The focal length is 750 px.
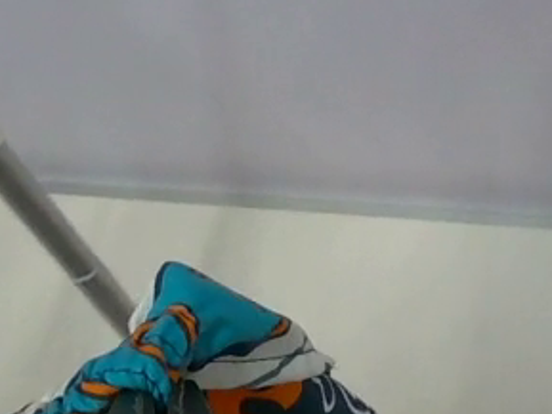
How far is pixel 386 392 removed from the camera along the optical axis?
2.353 ft

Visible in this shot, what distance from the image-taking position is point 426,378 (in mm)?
719

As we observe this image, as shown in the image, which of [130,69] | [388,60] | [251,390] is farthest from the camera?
[130,69]

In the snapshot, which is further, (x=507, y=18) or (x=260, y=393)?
(x=507, y=18)

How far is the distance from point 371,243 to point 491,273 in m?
0.126

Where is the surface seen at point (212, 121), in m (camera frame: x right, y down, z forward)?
(-0.070, -0.092, 0.827)

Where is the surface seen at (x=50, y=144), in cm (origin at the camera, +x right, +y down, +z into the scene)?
(-28.5, -8.0, 93.3)

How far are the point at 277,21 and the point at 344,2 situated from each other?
0.213 ft

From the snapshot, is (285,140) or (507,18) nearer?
(507,18)

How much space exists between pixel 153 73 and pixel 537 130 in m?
0.375

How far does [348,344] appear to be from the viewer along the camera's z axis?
75.7 cm

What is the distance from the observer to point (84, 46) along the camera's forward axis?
0.781 m

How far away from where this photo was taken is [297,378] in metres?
0.179

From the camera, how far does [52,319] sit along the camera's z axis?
0.848 meters

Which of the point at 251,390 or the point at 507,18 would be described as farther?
the point at 507,18

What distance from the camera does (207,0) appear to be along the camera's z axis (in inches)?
27.58

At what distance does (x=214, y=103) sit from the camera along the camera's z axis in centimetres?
80.4

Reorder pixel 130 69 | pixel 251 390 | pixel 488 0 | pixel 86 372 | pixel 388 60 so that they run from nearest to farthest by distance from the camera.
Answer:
pixel 86 372 < pixel 251 390 < pixel 488 0 < pixel 388 60 < pixel 130 69

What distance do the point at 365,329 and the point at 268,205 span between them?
0.204 m

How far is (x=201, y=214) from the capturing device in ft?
2.962

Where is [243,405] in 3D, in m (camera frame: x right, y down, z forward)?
(-0.007, 0.046, 0.169)

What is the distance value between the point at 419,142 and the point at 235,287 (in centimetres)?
24.3

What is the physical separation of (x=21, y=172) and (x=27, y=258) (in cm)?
58.5
